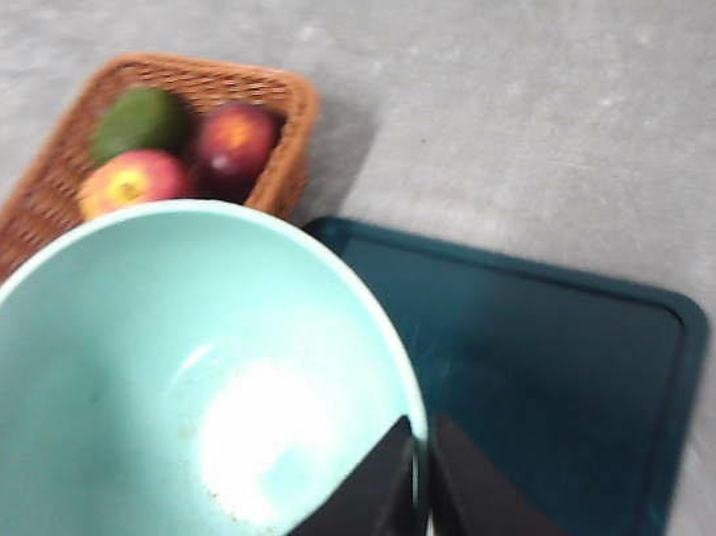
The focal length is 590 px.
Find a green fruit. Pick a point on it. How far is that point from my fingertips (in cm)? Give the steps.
Where the fingertips would meet: pixel (425, 434), depth: about 12.3 cm
Green fruit: pixel (141, 120), depth: about 40.3 cm
Ahead = object depth - fingertip depth = 40.3 - 12.3 = 28.0 cm
Right of the fingertips: about -18.9 cm
Down from the fingertips: about -14.6 cm
Straight-line distance = sqrt(ahead^2 + right^2 + down^2) = sqrt(28.0^2 + (-18.9)^2 + (-14.6)^2) = 36.8 cm
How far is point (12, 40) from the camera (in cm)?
59.6
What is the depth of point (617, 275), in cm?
35.9
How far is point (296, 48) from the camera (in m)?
0.500
